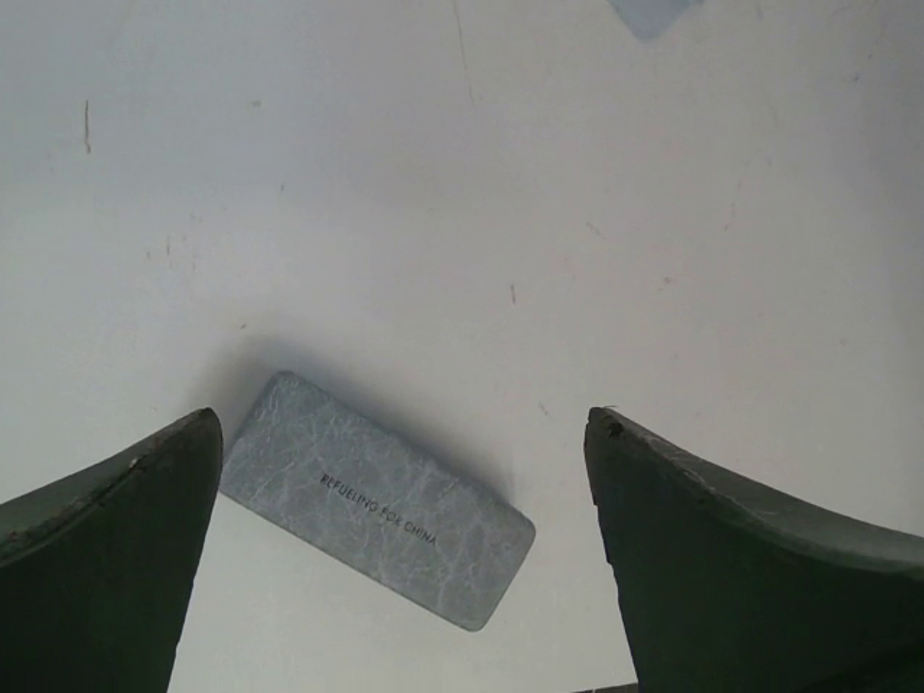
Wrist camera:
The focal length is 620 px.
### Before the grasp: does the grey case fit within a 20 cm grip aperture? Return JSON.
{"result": true}

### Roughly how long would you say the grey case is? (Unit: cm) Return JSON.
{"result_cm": 15.9}

